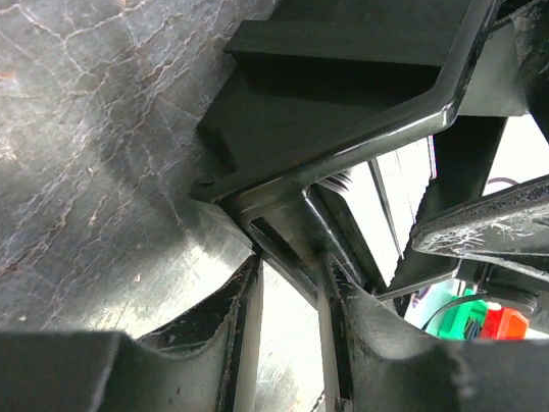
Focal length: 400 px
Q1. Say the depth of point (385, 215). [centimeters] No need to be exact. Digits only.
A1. 15

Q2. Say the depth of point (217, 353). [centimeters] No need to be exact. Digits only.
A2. 6

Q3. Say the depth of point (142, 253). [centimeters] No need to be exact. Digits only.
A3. 13

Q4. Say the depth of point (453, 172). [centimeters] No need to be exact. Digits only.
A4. 20

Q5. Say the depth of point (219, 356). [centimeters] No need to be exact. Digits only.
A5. 6

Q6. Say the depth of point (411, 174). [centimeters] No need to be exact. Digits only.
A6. 17

